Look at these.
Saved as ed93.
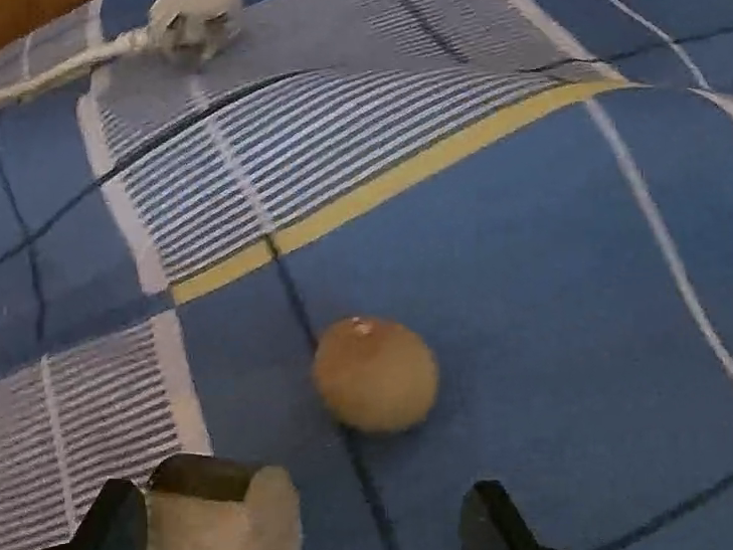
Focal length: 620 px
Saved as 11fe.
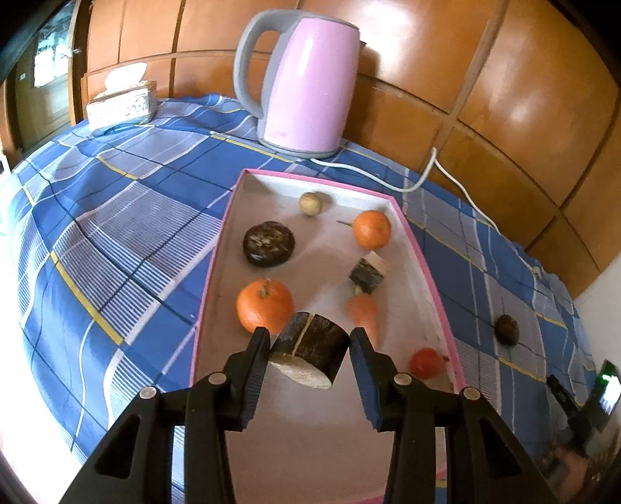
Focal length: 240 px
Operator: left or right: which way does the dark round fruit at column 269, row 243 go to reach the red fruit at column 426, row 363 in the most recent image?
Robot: right
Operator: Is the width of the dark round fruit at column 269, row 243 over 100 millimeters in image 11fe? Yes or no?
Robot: no
